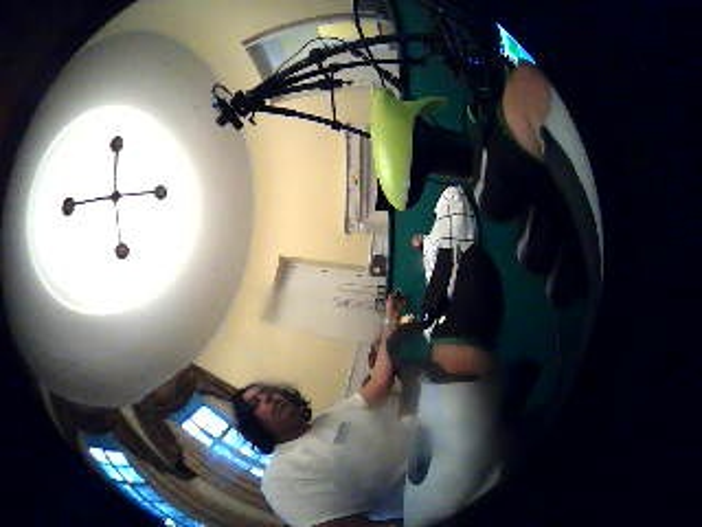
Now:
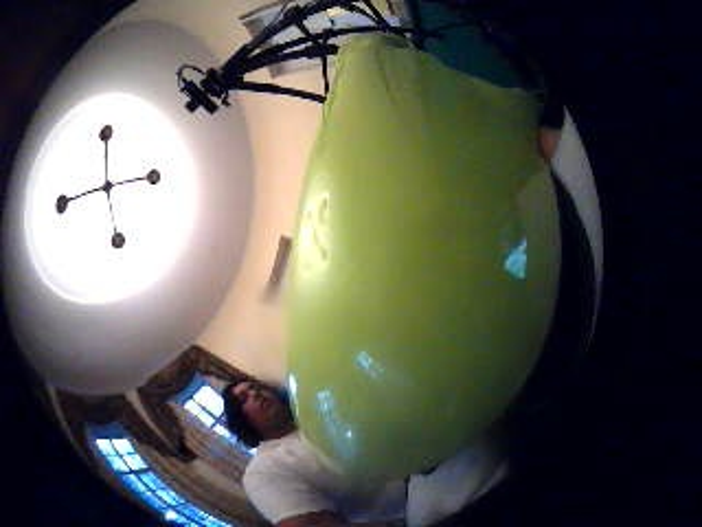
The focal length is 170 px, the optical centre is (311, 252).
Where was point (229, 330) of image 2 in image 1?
[229, 348]
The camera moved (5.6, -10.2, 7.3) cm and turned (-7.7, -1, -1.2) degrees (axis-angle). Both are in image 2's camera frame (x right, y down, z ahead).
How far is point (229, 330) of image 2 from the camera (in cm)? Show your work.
Match in image 1: (229, 348)
Lens distortion: too large to triangulate
Depth ≈ 292.2 cm
